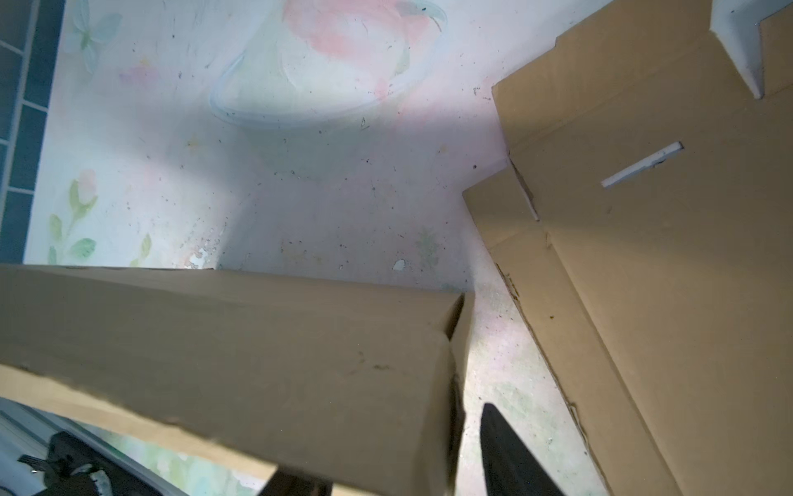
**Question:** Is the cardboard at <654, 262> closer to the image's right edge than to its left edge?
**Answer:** yes

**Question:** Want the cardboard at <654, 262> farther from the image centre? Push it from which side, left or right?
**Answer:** left

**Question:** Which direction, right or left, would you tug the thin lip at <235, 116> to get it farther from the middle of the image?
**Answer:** left

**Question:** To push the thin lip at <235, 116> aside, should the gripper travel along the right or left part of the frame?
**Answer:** left

